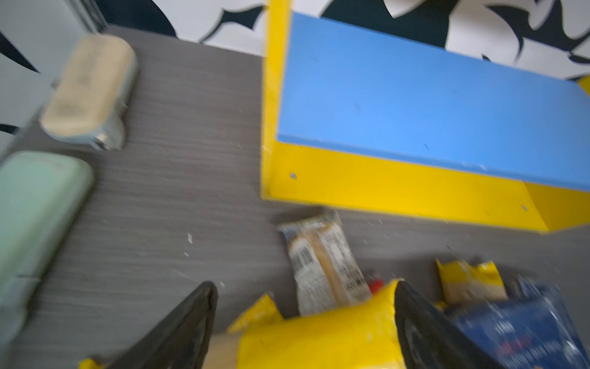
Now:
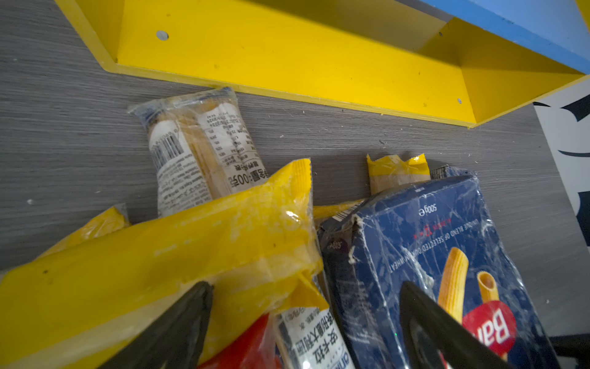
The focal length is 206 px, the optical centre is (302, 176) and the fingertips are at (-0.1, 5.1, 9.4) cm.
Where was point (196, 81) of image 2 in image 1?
[311, 203]
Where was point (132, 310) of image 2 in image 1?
out of view
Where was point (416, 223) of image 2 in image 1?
[496, 339]
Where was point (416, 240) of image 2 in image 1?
[499, 354]
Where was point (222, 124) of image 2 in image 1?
[335, 242]
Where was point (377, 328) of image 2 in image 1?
out of view
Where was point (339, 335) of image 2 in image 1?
out of view
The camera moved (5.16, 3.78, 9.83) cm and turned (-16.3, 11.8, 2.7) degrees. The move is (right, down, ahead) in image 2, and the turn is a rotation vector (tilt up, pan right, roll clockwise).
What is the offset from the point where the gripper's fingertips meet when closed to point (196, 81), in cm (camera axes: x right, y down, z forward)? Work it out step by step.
Same point in image 1: (311, 203)
Lens distortion: small
Corrected for the turn = (311, 203) rotated by (16.3, -11.8, -2.7) degrees = (268, 144)
Parallax in x = 268 - 196 = 72 px
Pixels from centre = 268 - 302 = -34 px
Depth = (focal length × move right - pixels from centre × move ahead) / parallax = (206 × 5.16 - (-34) × 9.83) / 72 = (1062.96 - (-334.22)) / 72 = 1397.18 / 72 = 19.4 cm
Right of the camera ≈ -10.0 cm
Down from the camera ≈ -8.4 cm
From the fingertips = (right, down, depth) - fingertips = (-10.0, -8.4, 19.4) - (-0.1, 5.1, 9.4) = (-9.9, -13.5, 10.0) cm
Between the fingers? no
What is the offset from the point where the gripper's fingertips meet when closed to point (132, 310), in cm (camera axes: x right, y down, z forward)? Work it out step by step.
Same point in image 1: out of view, so can't triangulate
Depth ≈ 9.0 cm
Right of the camera ≈ -7.4 cm
Down from the camera ≈ 5.5 cm
From the fingertips = (right, down, depth) - fingertips = (-7.4, 5.5, 9.0) - (-0.1, 5.1, 9.4) = (-7.3, 0.4, -0.4) cm
Between the fingers? no
